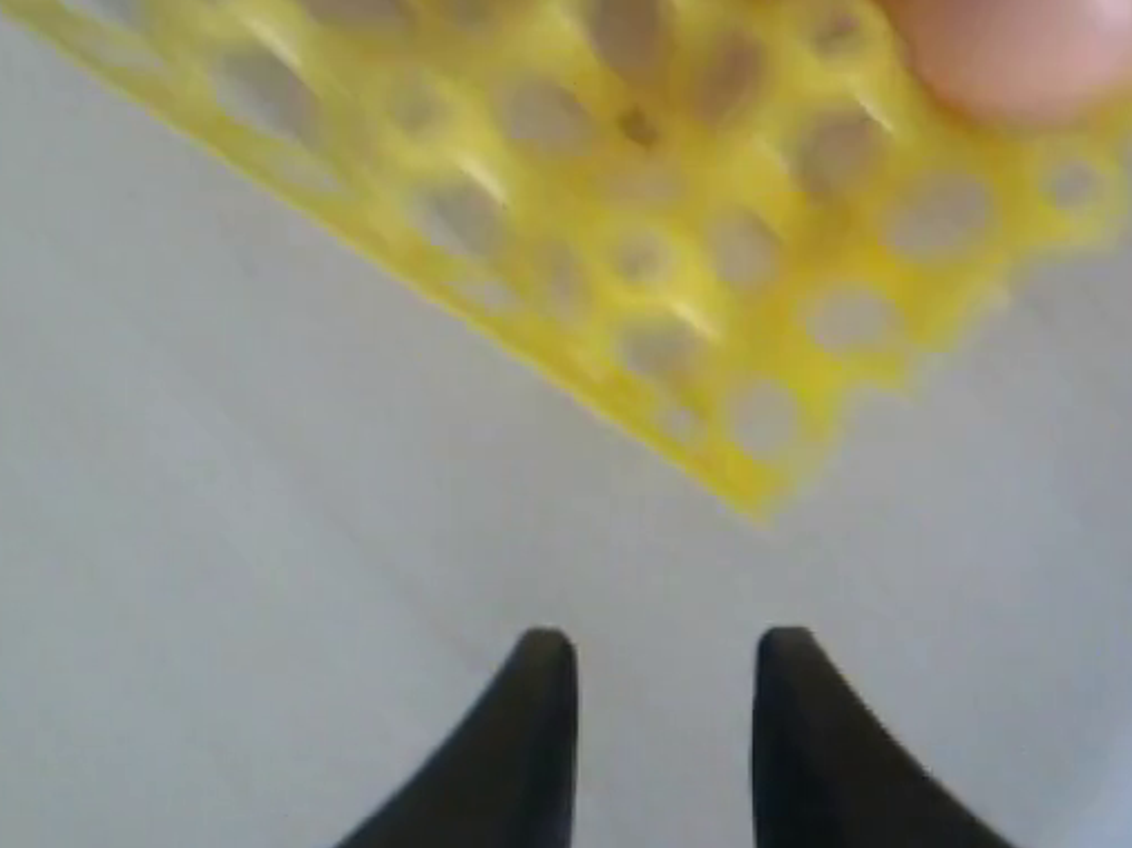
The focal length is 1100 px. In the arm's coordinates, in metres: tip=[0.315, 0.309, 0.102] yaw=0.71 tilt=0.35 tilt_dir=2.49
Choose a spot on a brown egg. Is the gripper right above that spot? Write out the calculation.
Brown egg: at (1030, 23)
Spot straight below the gripper: (704, 563)
Gap right in the picture ≈ 0.047 m
Gap up in the picture ≈ 0.089 m
Picture right, in the arm's axes = (cos(yaw), sin(yaw)) = (cos(0.71), sin(0.71)) = (0.758, 0.652)
Picture up, in the arm's axes = (-sin(yaw), cos(yaw)) = (-0.652, 0.758)
Move = gap right · picture right + gap up · picture up = 0.047 · (0.758, 0.652) + 0.089 · (-0.652, 0.758) = (-0.022, 0.098) m
Goal = tip + move = (0.315, 0.309) + (-0.022, 0.098) = (0.293, 0.407) m
Length of the move = √((-0.022)² + 0.098²) = 0.100 m
Lined up (within 0.02 m)? 0.100 ≥ 0.02, so no
